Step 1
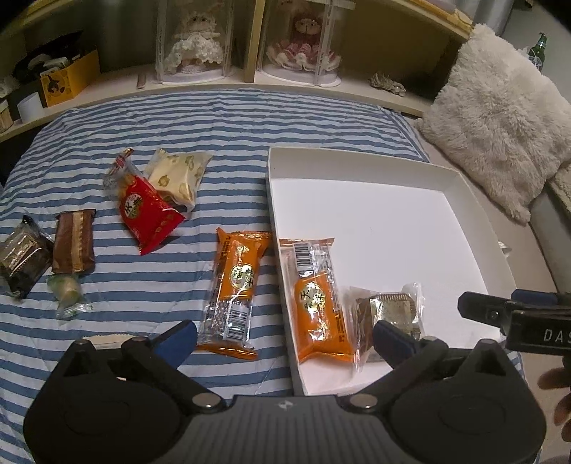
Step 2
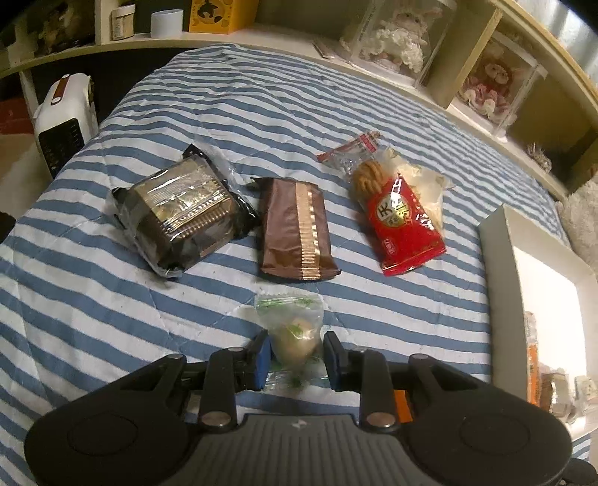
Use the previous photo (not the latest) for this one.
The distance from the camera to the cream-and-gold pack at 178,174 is 11 inches.
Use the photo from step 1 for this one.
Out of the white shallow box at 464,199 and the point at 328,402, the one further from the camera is the white shallow box at 464,199.
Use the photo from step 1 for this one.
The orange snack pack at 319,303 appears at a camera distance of 9 inches.
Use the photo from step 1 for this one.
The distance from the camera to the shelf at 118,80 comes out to 17 inches.
